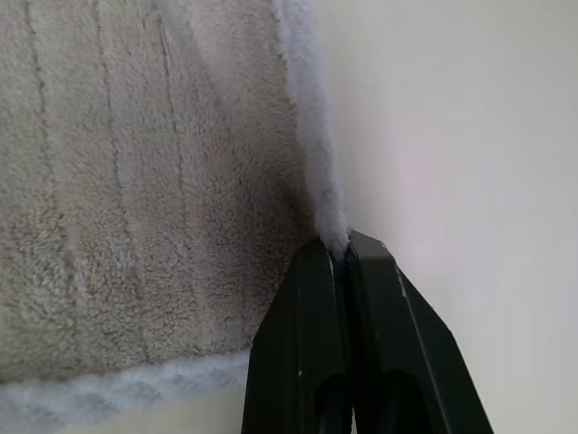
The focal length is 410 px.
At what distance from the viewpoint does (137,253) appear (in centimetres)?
8.6

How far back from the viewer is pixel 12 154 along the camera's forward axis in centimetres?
8.2

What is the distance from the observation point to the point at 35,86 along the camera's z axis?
8.6 cm

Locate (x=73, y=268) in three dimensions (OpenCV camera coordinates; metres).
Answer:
(-0.042, 0.010, 0.081)

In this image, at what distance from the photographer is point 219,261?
0.092 metres

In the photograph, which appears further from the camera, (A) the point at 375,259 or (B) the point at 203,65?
(B) the point at 203,65

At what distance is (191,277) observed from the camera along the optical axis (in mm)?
89

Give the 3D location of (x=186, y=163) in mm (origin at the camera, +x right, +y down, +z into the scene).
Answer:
(-23, -12, 94)

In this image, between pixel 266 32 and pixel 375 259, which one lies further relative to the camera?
pixel 266 32

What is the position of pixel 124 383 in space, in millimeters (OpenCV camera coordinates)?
(-33, 33, 81)

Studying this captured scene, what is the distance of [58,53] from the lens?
0.291 ft

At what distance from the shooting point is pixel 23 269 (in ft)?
0.255

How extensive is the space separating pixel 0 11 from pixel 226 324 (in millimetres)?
81

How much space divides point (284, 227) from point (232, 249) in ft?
0.043

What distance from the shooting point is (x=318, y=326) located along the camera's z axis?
6.3cm

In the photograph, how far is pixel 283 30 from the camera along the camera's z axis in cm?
10.5

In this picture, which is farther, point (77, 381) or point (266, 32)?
point (266, 32)

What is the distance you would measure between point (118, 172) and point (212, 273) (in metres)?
0.029

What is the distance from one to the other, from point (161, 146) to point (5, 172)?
30mm
